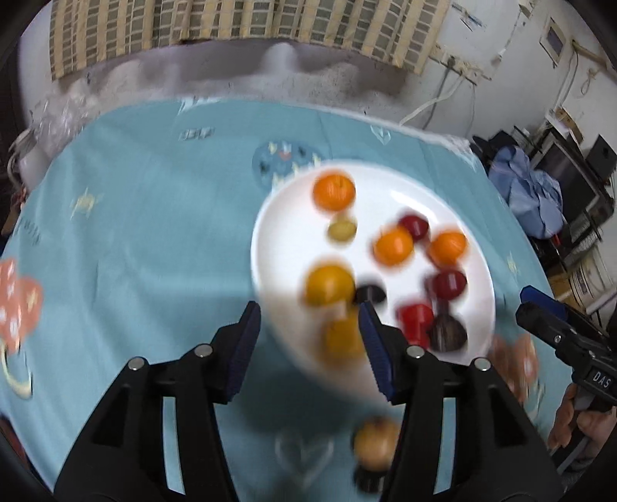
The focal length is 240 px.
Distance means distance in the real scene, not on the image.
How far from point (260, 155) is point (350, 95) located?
75.5 centimetres

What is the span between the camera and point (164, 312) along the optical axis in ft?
0.51

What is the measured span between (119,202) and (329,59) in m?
0.84

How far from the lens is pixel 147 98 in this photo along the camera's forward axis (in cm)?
63.5

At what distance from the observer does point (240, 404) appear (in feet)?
0.44

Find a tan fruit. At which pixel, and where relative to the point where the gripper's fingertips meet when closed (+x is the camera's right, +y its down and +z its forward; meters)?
[376,442], offset (0.046, 0.098, -0.018)

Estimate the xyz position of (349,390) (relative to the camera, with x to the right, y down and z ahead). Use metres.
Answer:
(0.025, 0.090, 0.126)

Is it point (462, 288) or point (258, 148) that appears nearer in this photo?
point (462, 288)

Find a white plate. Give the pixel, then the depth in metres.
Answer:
(289, 239), 0.214 metres

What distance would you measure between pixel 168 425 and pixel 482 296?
1.021ft

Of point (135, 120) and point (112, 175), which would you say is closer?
point (112, 175)

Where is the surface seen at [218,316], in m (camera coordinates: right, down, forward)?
(-0.069, 0.054, 0.165)

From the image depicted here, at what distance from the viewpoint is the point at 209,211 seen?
8.53 inches

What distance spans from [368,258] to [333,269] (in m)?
0.07

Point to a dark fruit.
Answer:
(368, 481)

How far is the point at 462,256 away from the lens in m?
0.21

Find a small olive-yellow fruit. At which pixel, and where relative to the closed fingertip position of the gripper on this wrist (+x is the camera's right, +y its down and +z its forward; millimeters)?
(341, 230), offset (31, -49, 88)

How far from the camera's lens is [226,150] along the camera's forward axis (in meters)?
0.27

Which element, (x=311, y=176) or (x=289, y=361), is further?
(x=311, y=176)

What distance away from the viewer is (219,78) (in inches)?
26.32

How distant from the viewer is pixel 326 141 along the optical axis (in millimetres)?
321
